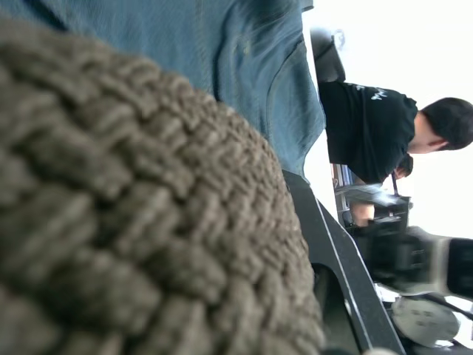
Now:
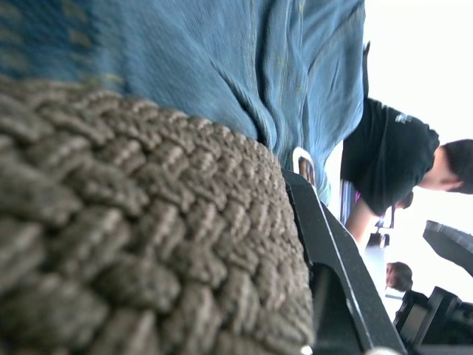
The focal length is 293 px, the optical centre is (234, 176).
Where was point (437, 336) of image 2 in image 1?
[373, 253]
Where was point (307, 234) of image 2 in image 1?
on the gripper
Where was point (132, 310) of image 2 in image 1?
on the gripper
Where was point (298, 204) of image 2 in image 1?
on the gripper
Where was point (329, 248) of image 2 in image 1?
on the gripper
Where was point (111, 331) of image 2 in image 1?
on the gripper
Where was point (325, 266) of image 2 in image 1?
on the gripper
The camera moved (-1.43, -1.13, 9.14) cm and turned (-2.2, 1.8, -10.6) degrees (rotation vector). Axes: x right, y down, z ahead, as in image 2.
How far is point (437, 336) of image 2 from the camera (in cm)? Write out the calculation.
In image 1: (373, 253)
Lens distortion: too large to triangulate
Depth by eye ≈ 15.3 cm
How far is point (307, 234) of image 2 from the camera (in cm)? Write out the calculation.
In image 1: it moves with the camera, so can't triangulate
Depth by eye ≈ 6.5 cm
